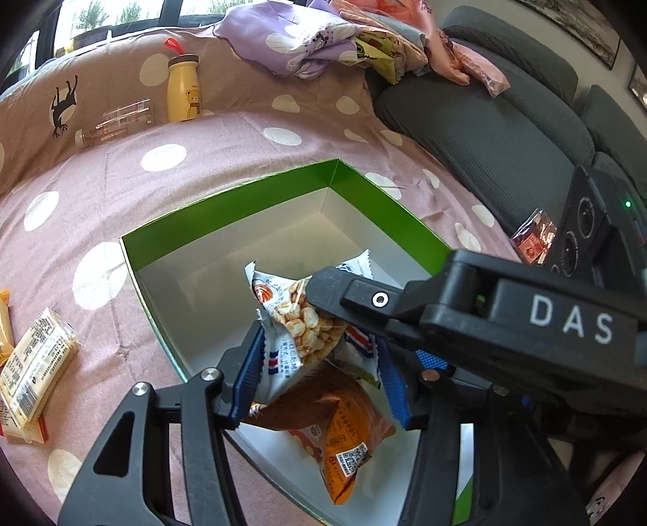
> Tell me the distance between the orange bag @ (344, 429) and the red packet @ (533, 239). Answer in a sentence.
As the crow flies, the orange bag @ (344, 429) to the red packet @ (533, 239) is 57.7 cm.
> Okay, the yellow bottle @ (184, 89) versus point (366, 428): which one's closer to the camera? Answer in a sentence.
Measured from the camera, the closer of the yellow bottle @ (184, 89) and point (366, 428) is point (366, 428).
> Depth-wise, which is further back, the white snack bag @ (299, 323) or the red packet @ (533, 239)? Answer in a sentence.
Between the white snack bag @ (299, 323) and the red packet @ (533, 239), the object deeper in the scene is the red packet.
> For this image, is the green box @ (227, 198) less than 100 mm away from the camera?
No.
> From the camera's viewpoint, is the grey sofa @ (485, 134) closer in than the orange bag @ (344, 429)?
No.
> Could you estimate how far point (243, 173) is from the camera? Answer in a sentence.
The depth of point (243, 173) is 28.1 cm.
